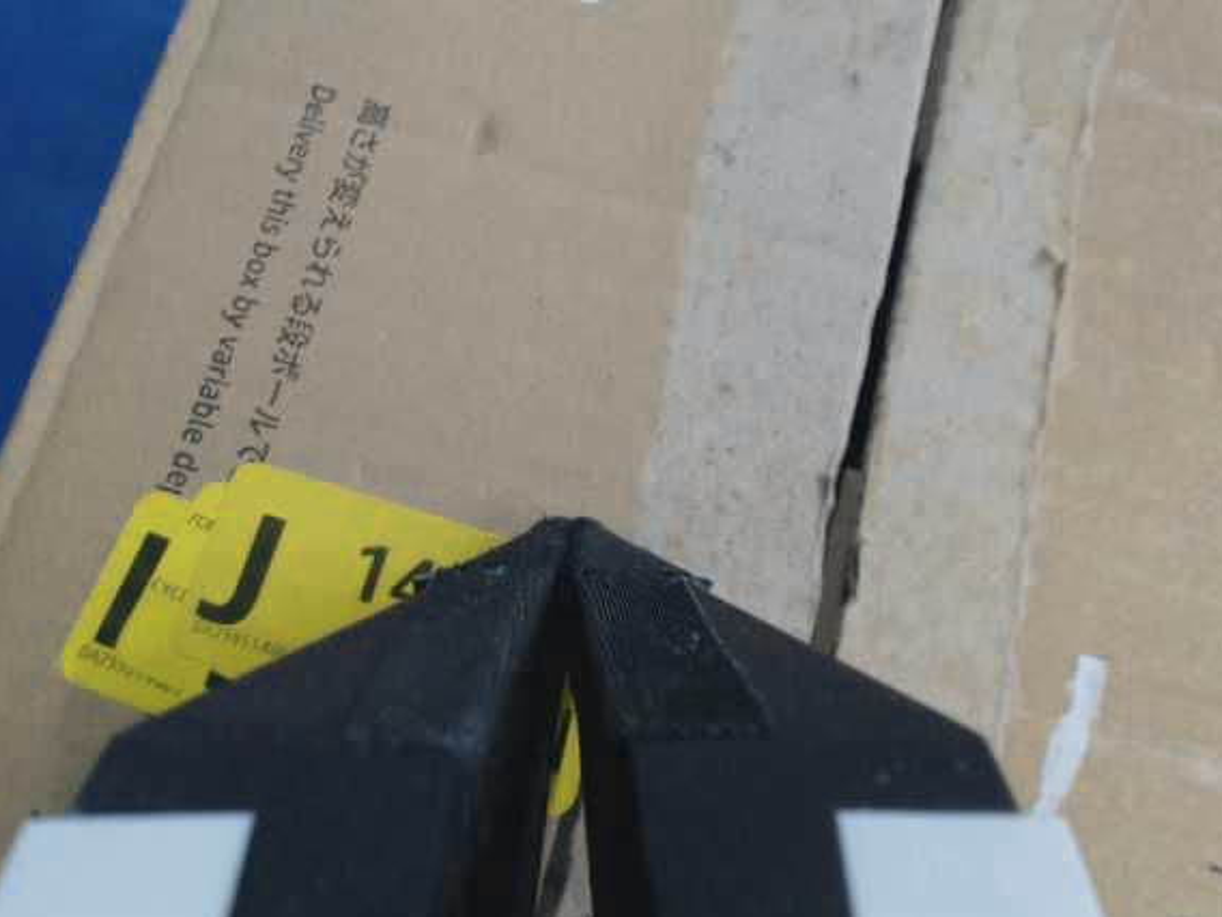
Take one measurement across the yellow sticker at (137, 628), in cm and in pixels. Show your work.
Real size: about 2.4 cm
Edge pixels: (131, 705), (148, 497)
Apparent size = sqrt((148 - 131)^2 + (705 - 497)^2) = 209 px
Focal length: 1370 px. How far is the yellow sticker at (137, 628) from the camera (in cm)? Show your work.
Distance from the camera = focal length * real size / apparent size = 1370 * 2.4 / 209 = 15.7 cm
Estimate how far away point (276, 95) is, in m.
0.175
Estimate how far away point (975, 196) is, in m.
0.184
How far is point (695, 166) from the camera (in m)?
0.179
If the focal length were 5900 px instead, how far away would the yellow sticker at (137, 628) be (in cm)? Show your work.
Distance from the camera = focal length * real size / apparent size = 5900 * 2.4 / 209 = 67.8 cm
